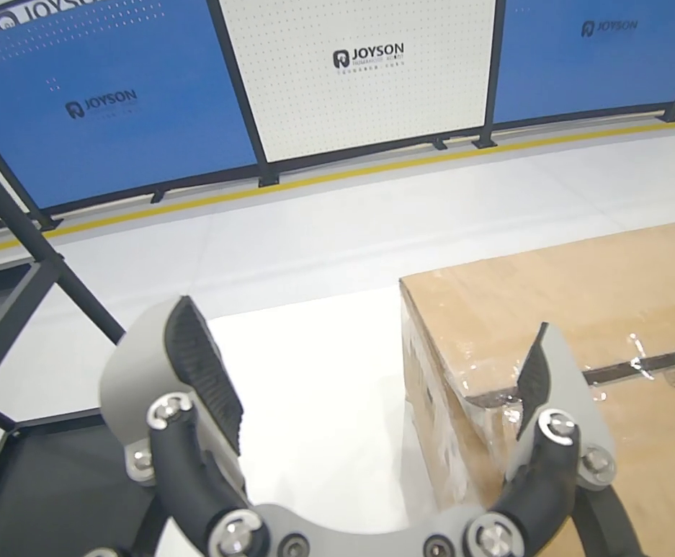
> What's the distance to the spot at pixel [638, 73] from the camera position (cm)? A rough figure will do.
It's roughly 215 cm from the lens.
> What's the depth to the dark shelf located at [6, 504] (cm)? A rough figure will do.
About 57 cm from the camera.
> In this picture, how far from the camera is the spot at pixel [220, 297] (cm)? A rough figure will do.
Looks like 155 cm.
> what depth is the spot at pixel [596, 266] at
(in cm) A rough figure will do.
The spot at pixel [596, 266] sits about 21 cm away.
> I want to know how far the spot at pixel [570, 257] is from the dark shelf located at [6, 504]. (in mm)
Estimated: 923 mm.
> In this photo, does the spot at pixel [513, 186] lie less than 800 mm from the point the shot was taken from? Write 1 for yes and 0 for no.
0
